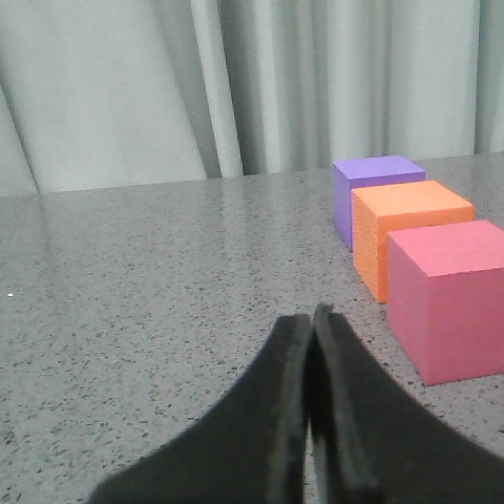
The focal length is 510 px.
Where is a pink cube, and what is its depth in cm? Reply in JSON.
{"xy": [468, 288], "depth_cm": 23.5}
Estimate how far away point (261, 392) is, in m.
0.083
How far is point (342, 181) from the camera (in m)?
0.409
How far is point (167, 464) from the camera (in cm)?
6.2
